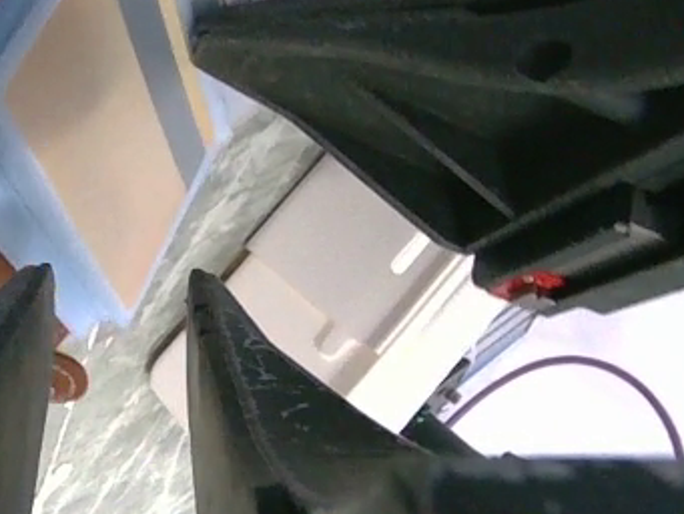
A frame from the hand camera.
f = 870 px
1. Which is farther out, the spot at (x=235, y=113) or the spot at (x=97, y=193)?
The spot at (x=235, y=113)
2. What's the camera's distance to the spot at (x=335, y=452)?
8 centimetres
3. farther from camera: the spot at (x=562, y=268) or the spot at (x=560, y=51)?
The spot at (x=562, y=268)
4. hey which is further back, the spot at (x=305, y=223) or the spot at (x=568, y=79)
The spot at (x=305, y=223)
